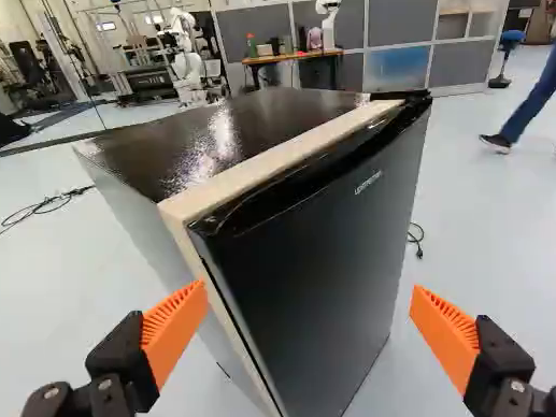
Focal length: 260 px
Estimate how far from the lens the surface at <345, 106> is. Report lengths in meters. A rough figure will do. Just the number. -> 0.45
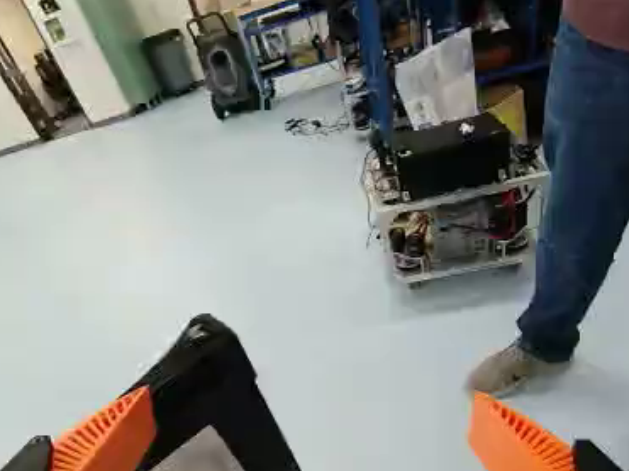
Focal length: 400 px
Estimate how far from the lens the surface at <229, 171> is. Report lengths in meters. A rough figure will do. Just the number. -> 3.14
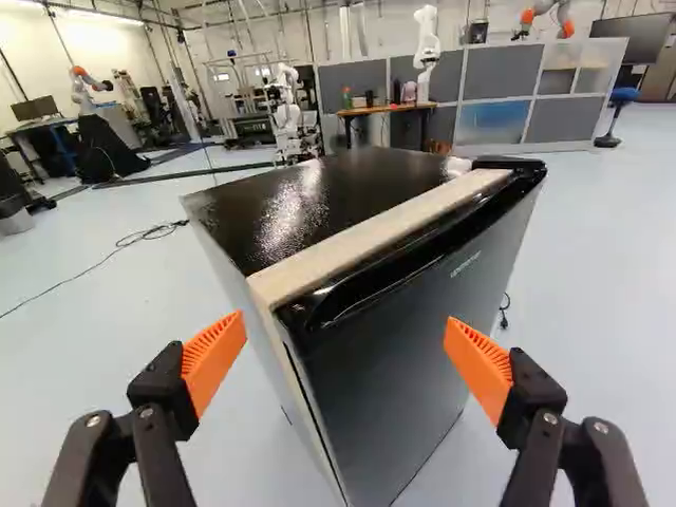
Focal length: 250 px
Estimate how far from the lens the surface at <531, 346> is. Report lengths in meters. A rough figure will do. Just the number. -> 1.01
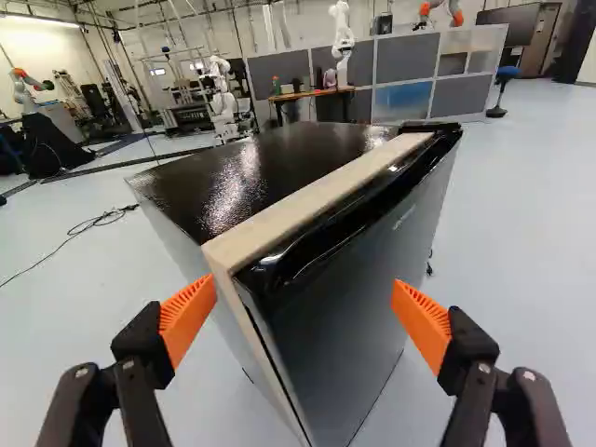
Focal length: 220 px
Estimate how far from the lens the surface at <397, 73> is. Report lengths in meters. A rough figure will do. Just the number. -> 3.03
